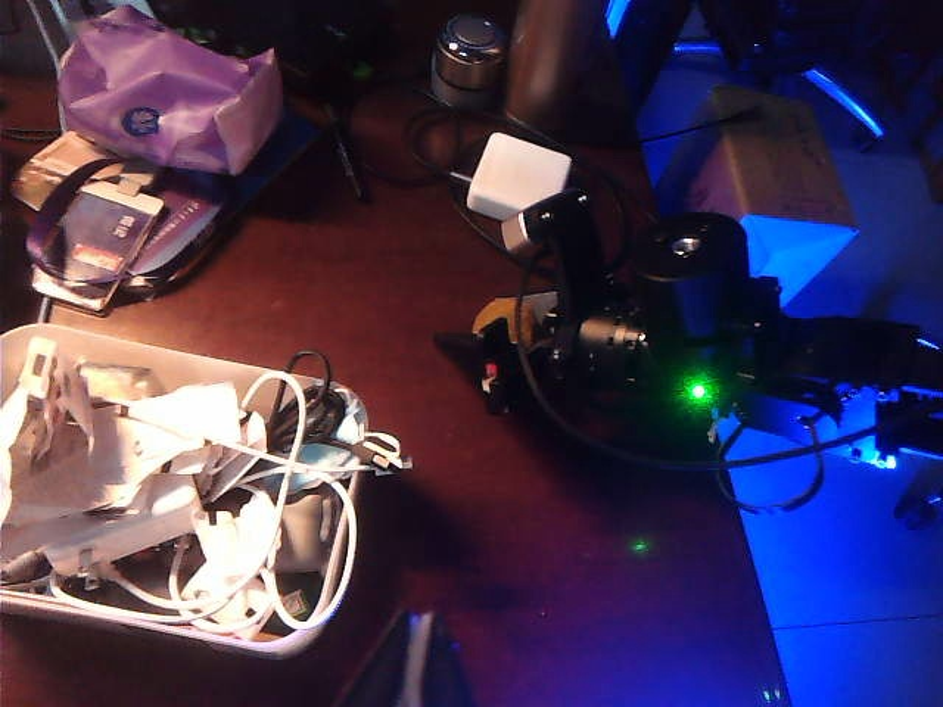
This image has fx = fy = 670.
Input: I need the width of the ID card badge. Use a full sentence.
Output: To fit around the ID card badge, the fingers should spread 0.064 meters.
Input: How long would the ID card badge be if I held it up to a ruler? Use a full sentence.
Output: Measured along its longest side, the ID card badge is about 0.099 meters.
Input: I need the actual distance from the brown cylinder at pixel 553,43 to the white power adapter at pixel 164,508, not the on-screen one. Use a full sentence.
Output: The distance of the brown cylinder at pixel 553,43 from the white power adapter at pixel 164,508 is about 0.465 meters.
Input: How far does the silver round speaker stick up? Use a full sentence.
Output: As it sits, the silver round speaker is 0.064 meters tall.
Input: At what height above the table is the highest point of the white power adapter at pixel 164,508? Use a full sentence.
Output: The top of the white power adapter at pixel 164,508 is 0.067 meters above the table.
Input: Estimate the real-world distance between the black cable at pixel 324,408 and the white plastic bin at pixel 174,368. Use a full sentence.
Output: The black cable at pixel 324,408 and the white plastic bin at pixel 174,368 are 0.099 meters apart.
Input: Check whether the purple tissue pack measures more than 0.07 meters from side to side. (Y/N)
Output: Y
